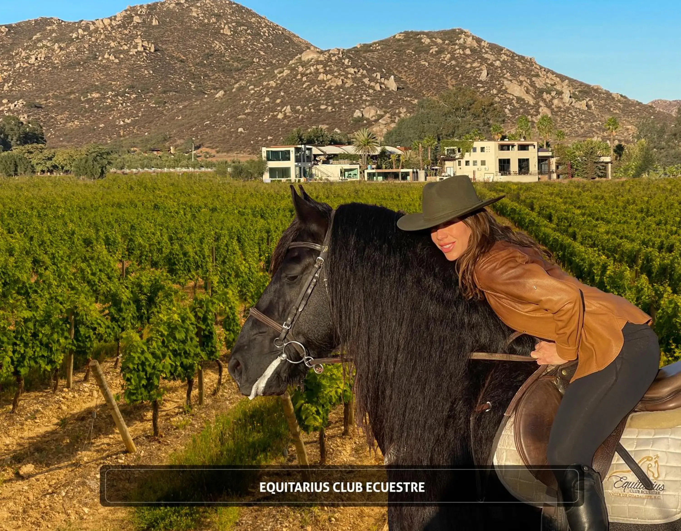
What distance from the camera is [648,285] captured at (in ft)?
38.8

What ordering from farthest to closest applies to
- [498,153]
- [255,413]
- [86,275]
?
[498,153] → [86,275] → [255,413]

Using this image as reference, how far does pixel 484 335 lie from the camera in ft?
6.96

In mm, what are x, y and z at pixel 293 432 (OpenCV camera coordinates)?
(-520, 1865, 5957)

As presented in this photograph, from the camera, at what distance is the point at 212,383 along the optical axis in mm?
10086

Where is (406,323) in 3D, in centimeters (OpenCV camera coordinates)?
(27, 24, 218)

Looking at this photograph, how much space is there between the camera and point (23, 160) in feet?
241

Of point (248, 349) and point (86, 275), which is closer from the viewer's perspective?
point (248, 349)

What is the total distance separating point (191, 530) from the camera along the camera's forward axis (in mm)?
5387

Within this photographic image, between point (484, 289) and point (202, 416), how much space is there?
7453 mm

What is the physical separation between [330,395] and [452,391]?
4555mm

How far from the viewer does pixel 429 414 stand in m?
2.12

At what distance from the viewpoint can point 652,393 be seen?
2012 millimetres

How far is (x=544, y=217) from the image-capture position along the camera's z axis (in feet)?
112

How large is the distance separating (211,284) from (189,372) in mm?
4640

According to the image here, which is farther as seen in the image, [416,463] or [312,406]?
[312,406]

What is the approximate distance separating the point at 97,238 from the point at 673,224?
24.6 m

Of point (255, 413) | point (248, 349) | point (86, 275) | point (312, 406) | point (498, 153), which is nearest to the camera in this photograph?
point (248, 349)

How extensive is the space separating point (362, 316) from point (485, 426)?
641 mm

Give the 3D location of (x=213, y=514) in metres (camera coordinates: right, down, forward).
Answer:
(-1.32, 2.60, 5.59)

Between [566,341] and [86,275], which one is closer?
[566,341]

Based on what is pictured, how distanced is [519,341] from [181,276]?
15078 mm

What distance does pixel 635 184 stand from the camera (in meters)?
56.2
